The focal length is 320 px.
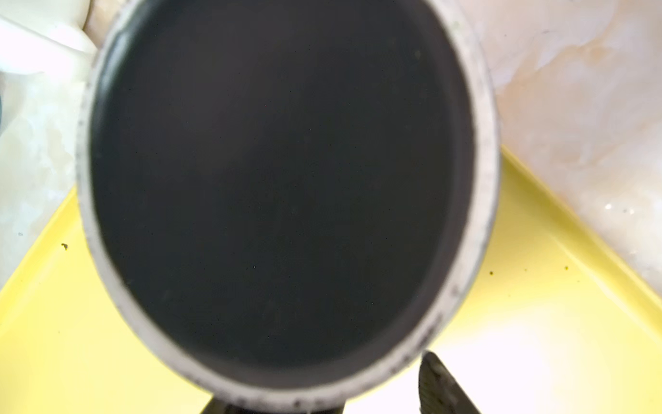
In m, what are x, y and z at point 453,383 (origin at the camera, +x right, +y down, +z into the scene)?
(0.031, 0.041, 0.083)

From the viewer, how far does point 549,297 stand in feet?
0.423

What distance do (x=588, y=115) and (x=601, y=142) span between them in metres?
0.011

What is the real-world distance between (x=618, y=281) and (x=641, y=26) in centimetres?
9.0

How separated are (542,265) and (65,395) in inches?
10.95

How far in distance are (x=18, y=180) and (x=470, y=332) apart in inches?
11.12

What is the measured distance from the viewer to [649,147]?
0.388ft

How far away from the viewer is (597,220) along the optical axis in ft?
0.409

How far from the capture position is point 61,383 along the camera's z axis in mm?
211

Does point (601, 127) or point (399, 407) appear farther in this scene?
point (399, 407)

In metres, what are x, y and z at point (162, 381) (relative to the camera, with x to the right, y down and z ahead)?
(-0.094, 0.091, 0.188)

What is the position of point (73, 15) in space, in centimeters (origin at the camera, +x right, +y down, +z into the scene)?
(-14.2, -9.9, 17.7)

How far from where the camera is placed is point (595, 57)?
0.397ft

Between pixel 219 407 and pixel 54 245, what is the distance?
0.194 meters

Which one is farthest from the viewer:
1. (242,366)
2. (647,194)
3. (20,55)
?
(20,55)

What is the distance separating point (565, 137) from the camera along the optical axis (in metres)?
0.126

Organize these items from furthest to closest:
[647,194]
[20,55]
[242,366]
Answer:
[20,55] → [647,194] → [242,366]

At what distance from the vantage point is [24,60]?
14.1 centimetres

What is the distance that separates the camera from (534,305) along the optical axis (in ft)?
0.429

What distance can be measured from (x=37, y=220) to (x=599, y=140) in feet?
1.015

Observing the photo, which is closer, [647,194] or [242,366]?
[242,366]

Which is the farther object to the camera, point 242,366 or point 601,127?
point 601,127

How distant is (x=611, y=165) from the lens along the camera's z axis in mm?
122
